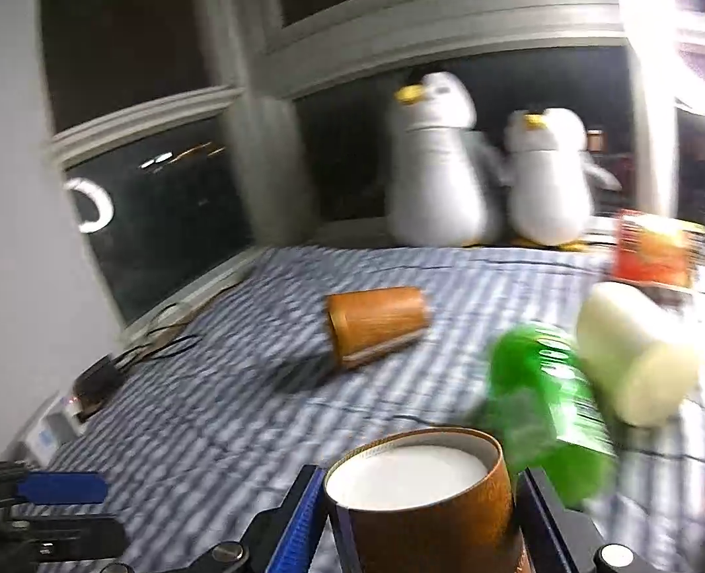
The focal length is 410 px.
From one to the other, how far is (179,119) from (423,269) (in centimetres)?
56.9

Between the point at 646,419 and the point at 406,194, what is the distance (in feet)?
1.56

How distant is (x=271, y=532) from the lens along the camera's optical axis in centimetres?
8.1

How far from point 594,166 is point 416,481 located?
0.55 meters

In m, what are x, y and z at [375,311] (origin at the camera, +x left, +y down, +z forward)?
(-0.020, 0.022, 0.358)

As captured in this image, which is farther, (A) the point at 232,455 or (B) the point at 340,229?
(B) the point at 340,229

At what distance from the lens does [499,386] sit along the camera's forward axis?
0.790 feet

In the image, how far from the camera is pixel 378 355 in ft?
1.22

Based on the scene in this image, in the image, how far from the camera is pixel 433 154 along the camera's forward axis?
564 millimetres

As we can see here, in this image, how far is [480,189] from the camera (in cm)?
57.2

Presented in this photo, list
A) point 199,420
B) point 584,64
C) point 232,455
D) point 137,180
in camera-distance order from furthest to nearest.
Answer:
point 137,180, point 584,64, point 199,420, point 232,455

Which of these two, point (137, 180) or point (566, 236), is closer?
point (566, 236)

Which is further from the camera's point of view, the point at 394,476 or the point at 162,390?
the point at 162,390

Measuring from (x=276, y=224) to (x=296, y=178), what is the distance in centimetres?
11.0

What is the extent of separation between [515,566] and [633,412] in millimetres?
187

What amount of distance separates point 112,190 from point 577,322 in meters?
0.73

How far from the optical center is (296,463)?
11.15 inches

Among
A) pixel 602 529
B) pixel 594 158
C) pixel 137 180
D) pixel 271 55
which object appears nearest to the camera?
pixel 602 529

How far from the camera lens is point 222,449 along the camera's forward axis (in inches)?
12.61

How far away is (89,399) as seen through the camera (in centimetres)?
49.8

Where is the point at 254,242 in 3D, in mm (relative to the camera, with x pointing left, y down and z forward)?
(225, -106, 920)

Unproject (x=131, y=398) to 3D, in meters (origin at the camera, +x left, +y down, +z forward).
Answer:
(0.294, 0.127, 0.462)

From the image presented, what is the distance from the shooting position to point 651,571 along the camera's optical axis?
48 mm
